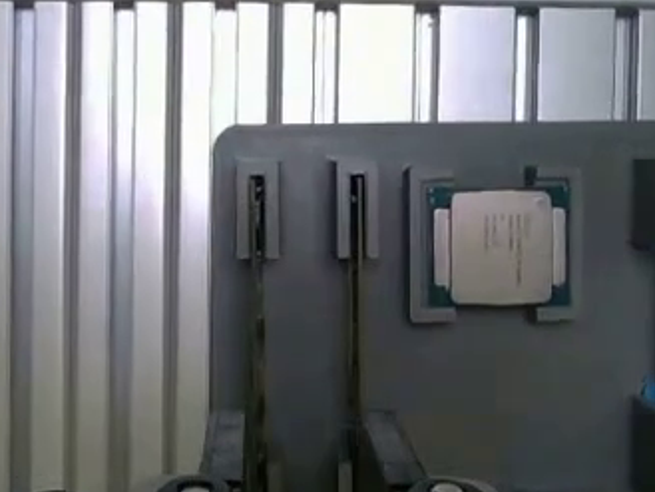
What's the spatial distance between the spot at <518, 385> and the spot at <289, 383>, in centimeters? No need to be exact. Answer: The distance is about 9 centimeters.
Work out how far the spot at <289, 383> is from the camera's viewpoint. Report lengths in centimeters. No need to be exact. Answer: 31 centimeters.
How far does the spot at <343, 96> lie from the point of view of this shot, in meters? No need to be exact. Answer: The camera is 0.31 meters from the spot at <343, 96>.
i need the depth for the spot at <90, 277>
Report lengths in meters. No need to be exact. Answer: Maybe 0.30 meters.
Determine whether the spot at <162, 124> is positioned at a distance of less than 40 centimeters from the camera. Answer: Yes.
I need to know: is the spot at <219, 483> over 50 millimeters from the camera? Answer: Yes.
